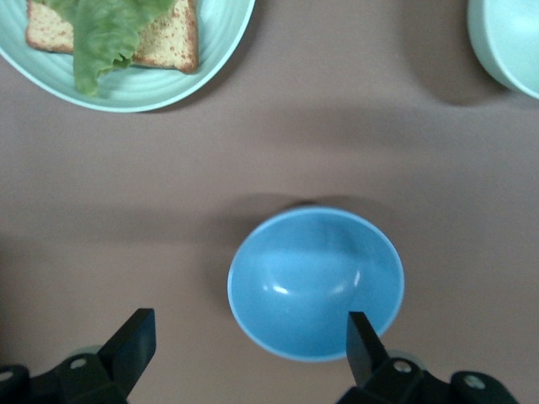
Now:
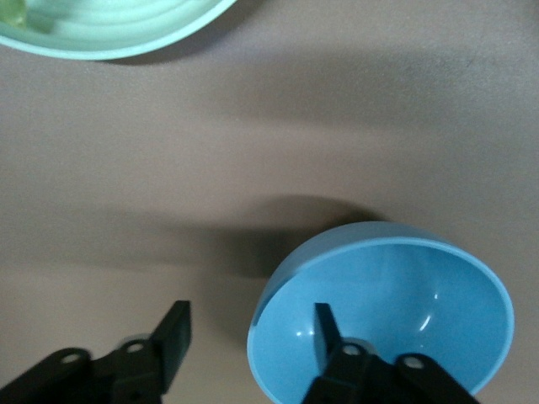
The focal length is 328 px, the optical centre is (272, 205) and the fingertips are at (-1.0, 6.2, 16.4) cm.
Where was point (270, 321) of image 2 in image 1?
[242, 274]
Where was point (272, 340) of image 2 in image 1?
[247, 289]
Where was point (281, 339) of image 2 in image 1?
[254, 290]
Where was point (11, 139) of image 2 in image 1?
[75, 163]
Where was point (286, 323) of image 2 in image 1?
[256, 279]
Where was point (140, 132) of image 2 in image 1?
[157, 155]
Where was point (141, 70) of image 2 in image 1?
[159, 116]
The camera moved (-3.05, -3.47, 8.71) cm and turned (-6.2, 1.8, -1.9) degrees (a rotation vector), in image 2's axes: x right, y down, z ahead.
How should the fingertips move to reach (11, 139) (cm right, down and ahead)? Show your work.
Match in image 1: (75, 163)
Lens distortion: small
With the camera's turn undone = (75, 163) rotated by (6.2, -1.8, 1.9) degrees = (58, 118)
Shift in x = 58 - 11 = 47 px
Pixels from centre = 58 - 272 = -214 px
Depth = (focal length * move right - pixels from centre * move ahead) / shift = (328 * (-3.05) - (-214) * 8.71) / 47 = (-1000.4 - (-1863.94)) / 47 = 863.54 / 47 = 18.4 cm
Right of the camera: about -14.9 cm
Down from the camera: about -3.8 cm
Offset = (right, down, depth) - fingertips = (-14.9, -3.8, 18.4) - (-1.0, 6.2, 16.4) = (-13.9, -10.0, 2.0) cm
Between the fingers? no
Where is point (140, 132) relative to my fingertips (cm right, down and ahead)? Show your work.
Match in image 1: (157, 155)
Lens distortion: small
With the camera's turn undone = (157, 155) rotated by (6.2, -1.8, 1.9) degrees = (145, 113)
Shift in y = 113 - 132 = -19 px
Pixels from centre = 113 - 205 = -92 px
Depth = (focal length * move down - pixels from centre * move ahead) / shift = (328 * (-3.47) - (-92) * 8.71) / (-19) = (-1138.16 - (-801.32)) / (-19) = -336.84 / (-19) = 17.7 cm
Right of the camera = (x - centre x) * depth / focal length = (140 - 272) * 17.7 / 328 = -7.1 cm
Down from the camera = (y - centre y) * depth / focal length = (132 - 205) * 17.7 / 328 = -3.9 cm
Offset = (right, down, depth) - fingertips = (-7.1, -3.9, 17.7) - (-1.0, 6.2, 16.4) = (-6.1, -10.1, 1.3) cm
Between the fingers? no
